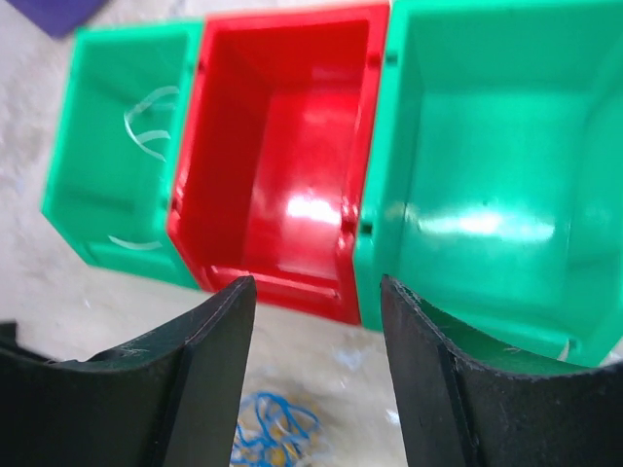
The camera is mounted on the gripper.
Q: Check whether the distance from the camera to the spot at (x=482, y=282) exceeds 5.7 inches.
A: yes
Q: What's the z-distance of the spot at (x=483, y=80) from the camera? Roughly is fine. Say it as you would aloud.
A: nine inches
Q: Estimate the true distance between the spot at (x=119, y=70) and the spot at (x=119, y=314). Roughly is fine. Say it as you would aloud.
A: eight inches
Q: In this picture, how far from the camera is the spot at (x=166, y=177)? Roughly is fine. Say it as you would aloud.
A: nine inches
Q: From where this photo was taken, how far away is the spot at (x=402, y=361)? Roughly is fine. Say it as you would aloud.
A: four inches
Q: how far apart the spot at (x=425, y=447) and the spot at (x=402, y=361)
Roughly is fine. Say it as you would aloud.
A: one inch
